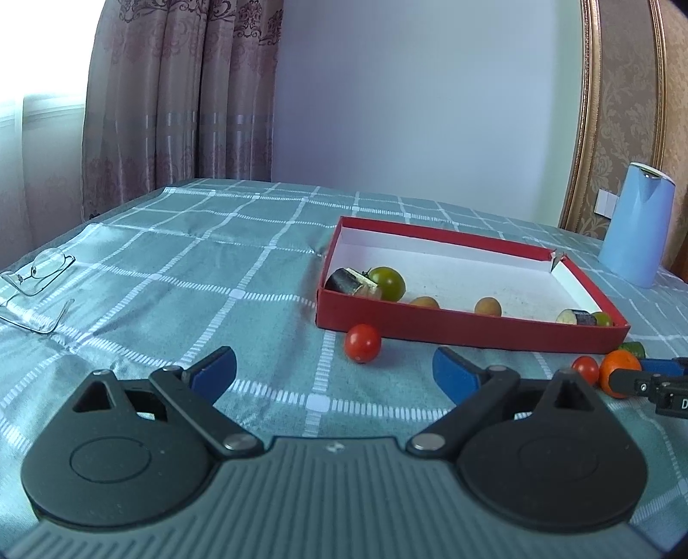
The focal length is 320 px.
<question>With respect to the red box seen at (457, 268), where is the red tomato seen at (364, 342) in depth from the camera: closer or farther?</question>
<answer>Closer.</answer>
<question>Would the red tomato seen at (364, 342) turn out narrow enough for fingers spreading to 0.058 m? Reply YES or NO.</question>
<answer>YES.</answer>
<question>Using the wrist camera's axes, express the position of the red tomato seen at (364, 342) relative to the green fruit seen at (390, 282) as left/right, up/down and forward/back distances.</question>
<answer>Left by 0.027 m; down by 0.038 m; back by 0.058 m.</answer>
